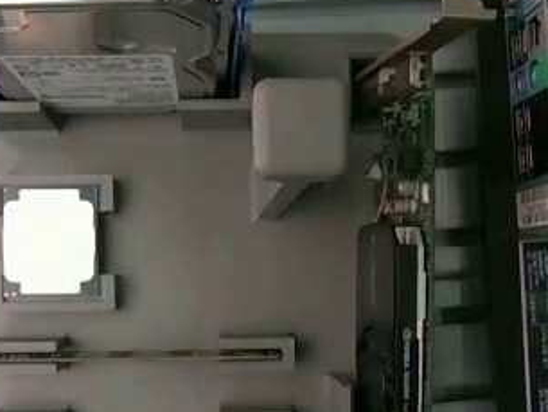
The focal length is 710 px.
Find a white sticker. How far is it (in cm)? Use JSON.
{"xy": [99, 78], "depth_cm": 28.1}
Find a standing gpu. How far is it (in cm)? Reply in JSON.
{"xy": [394, 349], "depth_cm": 28.0}
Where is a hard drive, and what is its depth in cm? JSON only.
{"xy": [81, 18], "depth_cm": 21.7}
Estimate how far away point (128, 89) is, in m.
0.30
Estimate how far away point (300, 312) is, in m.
0.35
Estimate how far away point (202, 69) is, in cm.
27.3
